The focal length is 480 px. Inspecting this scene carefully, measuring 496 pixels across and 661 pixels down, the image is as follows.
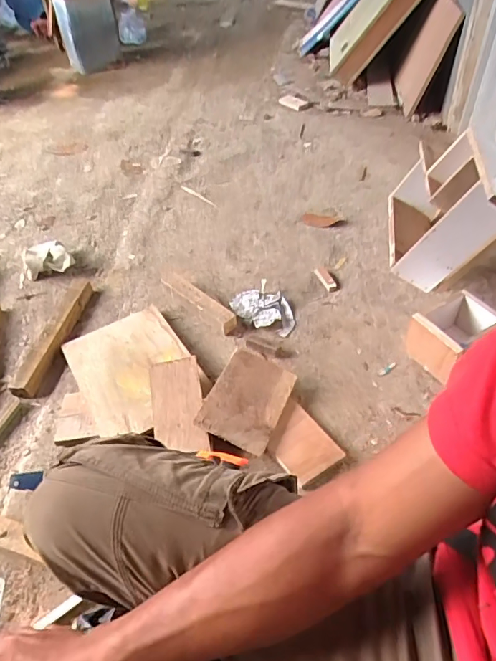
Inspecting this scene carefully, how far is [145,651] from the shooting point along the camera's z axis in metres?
0.364

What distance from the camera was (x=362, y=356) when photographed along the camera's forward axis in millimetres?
1054

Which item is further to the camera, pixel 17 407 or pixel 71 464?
pixel 17 407

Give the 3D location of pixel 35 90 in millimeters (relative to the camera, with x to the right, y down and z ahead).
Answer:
(-1035, -1168, 2320)

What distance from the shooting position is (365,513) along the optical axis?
0.336 meters

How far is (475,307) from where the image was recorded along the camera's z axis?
3.460 ft

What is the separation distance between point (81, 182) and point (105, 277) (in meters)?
0.584

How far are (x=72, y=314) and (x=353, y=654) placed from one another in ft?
3.262

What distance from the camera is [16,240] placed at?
1.443m

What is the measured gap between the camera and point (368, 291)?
4.026 ft

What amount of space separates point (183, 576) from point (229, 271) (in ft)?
3.184

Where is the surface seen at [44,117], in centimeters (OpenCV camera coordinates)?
(-89.6, -93.4, 209.2)

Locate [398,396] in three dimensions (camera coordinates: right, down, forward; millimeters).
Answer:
(310, 135, 983)

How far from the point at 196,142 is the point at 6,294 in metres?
0.977

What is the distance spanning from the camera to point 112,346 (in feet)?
3.574

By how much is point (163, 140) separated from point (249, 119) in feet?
1.207

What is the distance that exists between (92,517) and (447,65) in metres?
1.912

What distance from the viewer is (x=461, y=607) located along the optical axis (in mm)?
354

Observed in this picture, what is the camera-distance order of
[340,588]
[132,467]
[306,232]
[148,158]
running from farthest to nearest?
[148,158] → [306,232] → [132,467] → [340,588]

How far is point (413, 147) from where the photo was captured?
5.936 ft

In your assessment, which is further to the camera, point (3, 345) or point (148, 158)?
point (148, 158)

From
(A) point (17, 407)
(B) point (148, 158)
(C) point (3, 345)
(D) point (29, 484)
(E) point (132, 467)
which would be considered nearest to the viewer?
(E) point (132, 467)

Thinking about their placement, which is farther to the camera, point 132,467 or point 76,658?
point 132,467
